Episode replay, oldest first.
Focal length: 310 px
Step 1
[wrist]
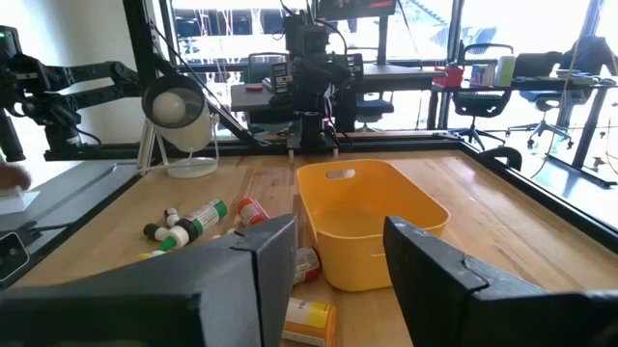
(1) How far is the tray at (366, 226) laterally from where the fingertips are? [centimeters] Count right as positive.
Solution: 6.2
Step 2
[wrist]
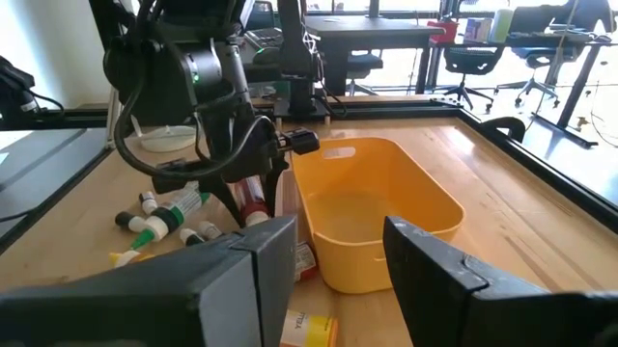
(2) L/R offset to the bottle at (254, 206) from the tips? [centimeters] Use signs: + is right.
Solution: -8.0
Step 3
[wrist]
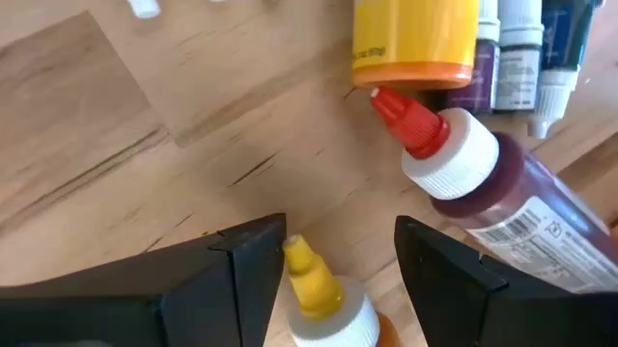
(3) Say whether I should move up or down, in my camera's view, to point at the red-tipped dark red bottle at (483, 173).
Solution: up
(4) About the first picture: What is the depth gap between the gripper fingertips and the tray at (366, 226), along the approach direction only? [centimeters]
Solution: 30.4
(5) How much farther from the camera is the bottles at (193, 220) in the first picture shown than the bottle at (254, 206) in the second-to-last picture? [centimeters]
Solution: 6.9
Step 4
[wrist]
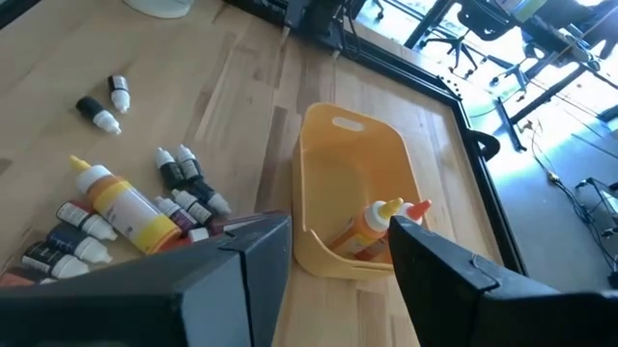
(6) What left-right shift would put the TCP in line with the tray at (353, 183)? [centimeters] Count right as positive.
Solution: 4.3
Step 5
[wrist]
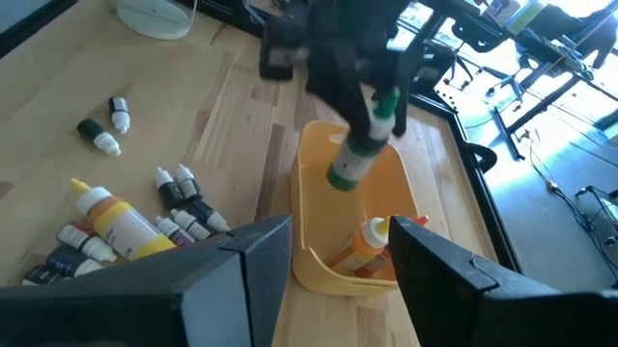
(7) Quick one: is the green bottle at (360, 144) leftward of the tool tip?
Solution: No.
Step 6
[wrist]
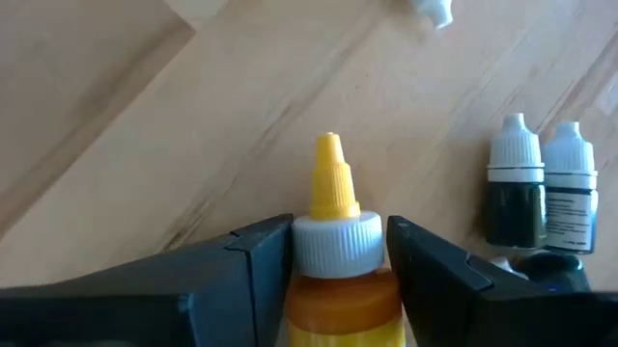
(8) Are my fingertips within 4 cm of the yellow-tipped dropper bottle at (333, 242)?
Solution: Yes.
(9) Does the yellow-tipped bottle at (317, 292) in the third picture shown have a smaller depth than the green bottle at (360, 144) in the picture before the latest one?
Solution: Yes.
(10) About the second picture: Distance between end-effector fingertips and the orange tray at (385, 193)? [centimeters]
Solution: 34.5
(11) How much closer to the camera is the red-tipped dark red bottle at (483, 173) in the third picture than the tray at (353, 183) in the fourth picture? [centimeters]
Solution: 35.9
